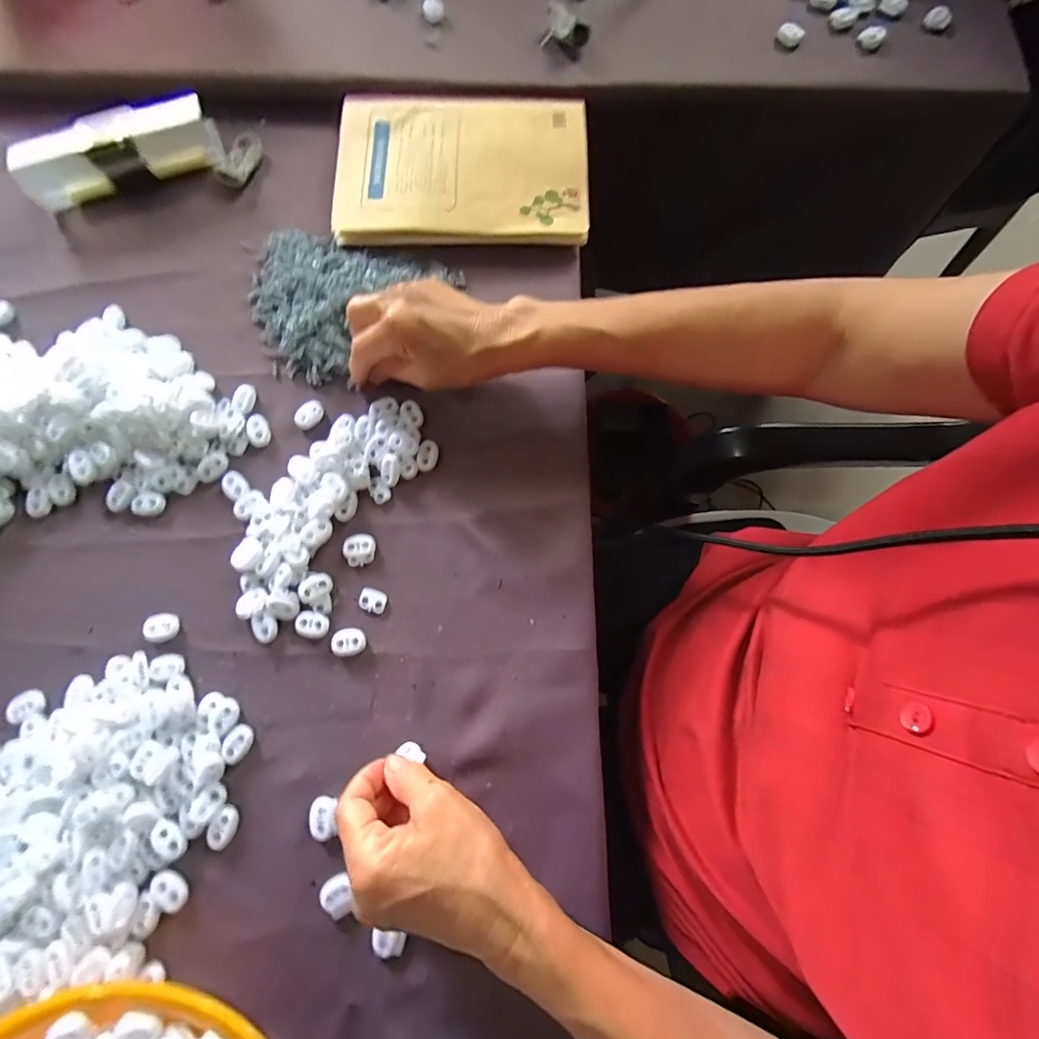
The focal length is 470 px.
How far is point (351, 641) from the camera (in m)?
0.321
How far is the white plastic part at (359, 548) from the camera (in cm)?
33.7
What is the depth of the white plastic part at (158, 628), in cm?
32.4
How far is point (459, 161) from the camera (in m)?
0.389
